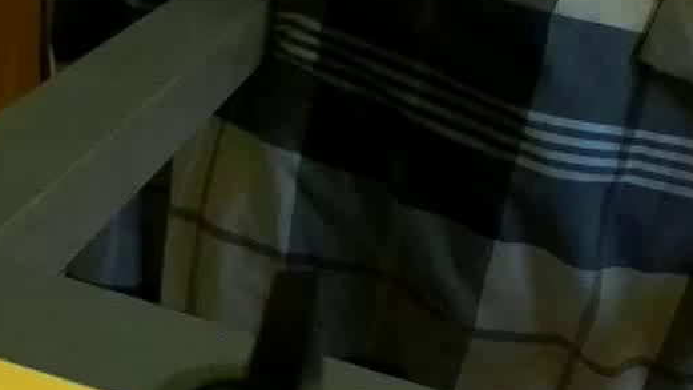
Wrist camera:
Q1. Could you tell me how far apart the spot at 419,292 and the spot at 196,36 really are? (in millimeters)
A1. ~246 mm

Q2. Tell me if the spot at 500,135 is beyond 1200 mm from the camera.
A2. no

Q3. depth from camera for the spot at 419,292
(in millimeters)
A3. ~700 mm

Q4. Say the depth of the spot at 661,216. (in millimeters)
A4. ~656 mm

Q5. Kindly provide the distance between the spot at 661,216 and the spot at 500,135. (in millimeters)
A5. ~131 mm

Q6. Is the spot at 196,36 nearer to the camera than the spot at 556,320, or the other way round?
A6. the spot at 196,36

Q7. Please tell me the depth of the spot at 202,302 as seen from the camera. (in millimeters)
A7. ~756 mm

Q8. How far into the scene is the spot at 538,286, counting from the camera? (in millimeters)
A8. ~668 mm

